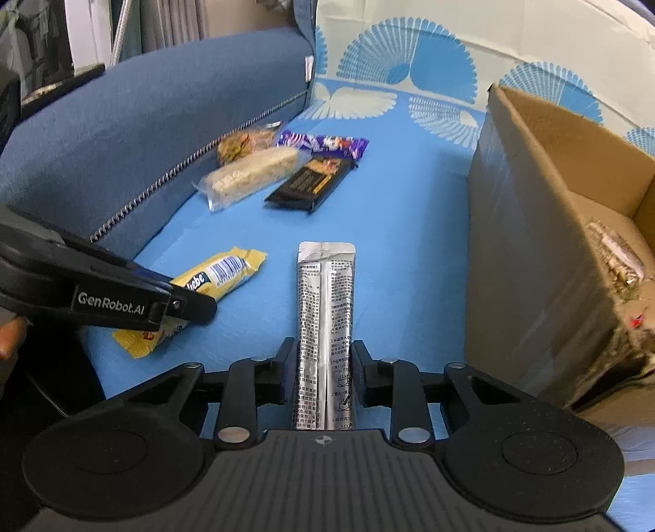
distance camera to the spot at pixel <571, 366> (inches):
2.6
deeper object, the spot at pixel <369, 339> vs the spot at pixel <211, 101>:
spot at pixel <211, 101>
the spot at pixel <500, 203> z-depth (inches):
7.0
farther from camera (the spot at pixel <113, 128> vs the spot at pixel <317, 207>):
spot at pixel <317, 207>
camera-to-spot at pixel <208, 242> distance (inches):
10.4
spatial distance the spot at pixel <211, 101> to the spot at pixel <369, 339> (inches):
12.6
